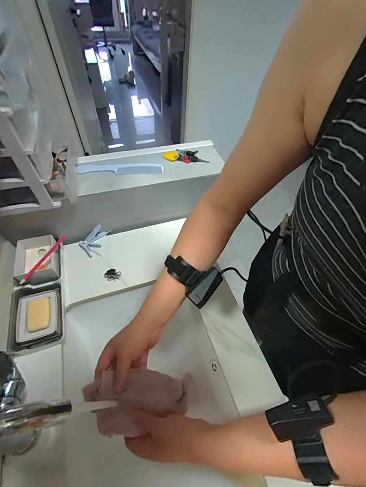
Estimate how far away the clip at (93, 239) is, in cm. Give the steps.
Edge pixels: (86, 254), (111, 231)
Physical size ≈ 9.4 cm
Size in the image = √((111 - 86)² + (254 - 231)²) = 34 px
Focal length ≈ 230 px
Distance = focal length · physical size / size in the image = 230 · 9.4 / 34 = 63.6 cm
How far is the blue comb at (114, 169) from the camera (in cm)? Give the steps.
Edge pixels: (75, 169), (164, 169)
Physical size ≈ 23.6 cm
Size in the image = 164 - 75 = 89 px
Distance = focal length · physical size / size in the image = 230 · 23.6 / 89 = 61.0 cm
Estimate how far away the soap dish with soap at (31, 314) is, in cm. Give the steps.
Edge pixels: (30, 287), (30, 350)
Physical size ≈ 13.5 cm
Size in the image = 350 - 287 = 63 px
Distance = focal length · physical size / size in the image = 230 · 13.5 / 63 = 49.3 cm
